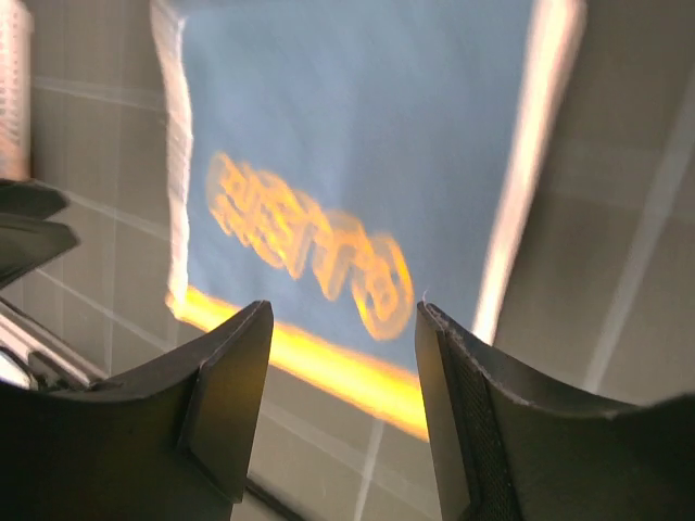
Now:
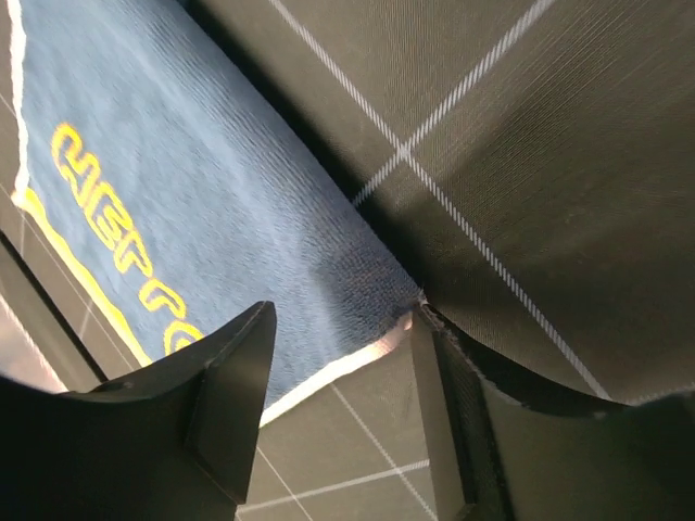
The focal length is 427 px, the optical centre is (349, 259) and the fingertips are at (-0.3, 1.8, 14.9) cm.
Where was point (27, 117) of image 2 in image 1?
[191, 208]
